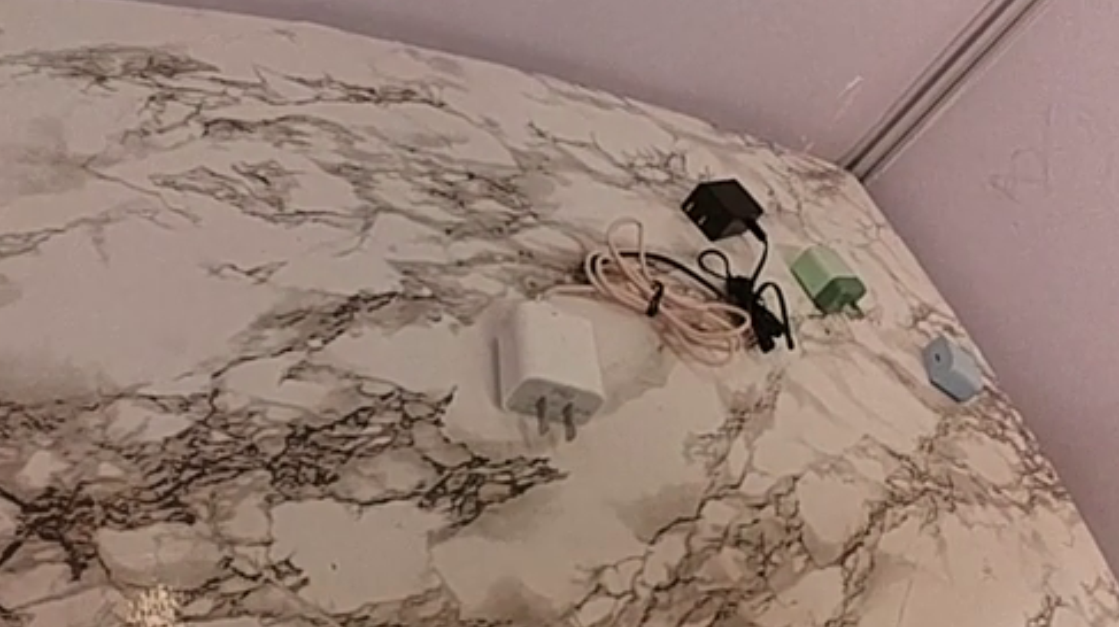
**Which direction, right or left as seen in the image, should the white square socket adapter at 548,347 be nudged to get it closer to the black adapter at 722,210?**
right

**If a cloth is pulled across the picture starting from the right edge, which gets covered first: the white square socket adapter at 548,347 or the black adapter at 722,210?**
the black adapter

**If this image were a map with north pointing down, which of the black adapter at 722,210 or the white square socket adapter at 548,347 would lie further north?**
the white square socket adapter

